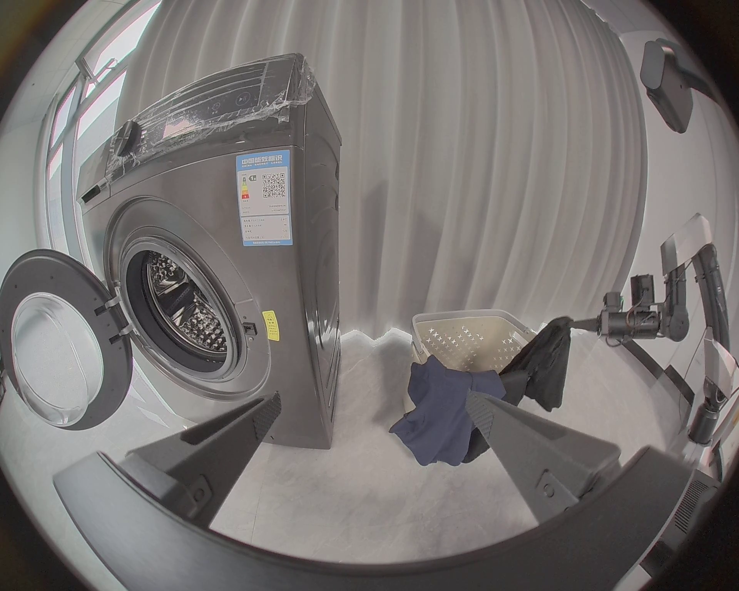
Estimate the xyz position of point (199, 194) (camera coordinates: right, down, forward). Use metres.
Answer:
(-0.212, -0.127, 0.187)

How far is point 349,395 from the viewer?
70.0 centimetres

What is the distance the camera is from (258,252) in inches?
8.94

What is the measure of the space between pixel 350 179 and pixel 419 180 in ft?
0.888

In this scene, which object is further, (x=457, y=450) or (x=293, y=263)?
(x=457, y=450)

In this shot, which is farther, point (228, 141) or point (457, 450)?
point (457, 450)

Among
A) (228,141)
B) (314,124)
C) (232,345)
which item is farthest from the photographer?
(232,345)

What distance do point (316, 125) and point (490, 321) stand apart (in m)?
0.712

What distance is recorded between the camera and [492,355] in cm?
64.8

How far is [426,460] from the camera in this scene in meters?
0.397

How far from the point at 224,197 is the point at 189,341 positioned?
433 mm

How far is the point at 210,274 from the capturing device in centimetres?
24.8

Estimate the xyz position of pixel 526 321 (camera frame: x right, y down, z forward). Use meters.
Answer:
(0.990, 0.167, 1.045)

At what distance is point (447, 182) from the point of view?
25.47 inches

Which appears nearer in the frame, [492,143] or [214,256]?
[214,256]

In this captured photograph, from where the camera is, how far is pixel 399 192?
2.268ft

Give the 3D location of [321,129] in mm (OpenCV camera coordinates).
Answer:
(-73, -259, 252)

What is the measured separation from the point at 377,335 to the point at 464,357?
0.439 metres

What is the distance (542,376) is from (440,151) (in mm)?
793

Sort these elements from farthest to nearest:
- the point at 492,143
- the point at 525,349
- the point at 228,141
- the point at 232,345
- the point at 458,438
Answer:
the point at 492,143, the point at 525,349, the point at 458,438, the point at 232,345, the point at 228,141

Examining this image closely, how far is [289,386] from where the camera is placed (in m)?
0.343

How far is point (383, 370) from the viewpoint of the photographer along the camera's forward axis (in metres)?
0.826

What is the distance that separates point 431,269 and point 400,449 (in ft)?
2.238
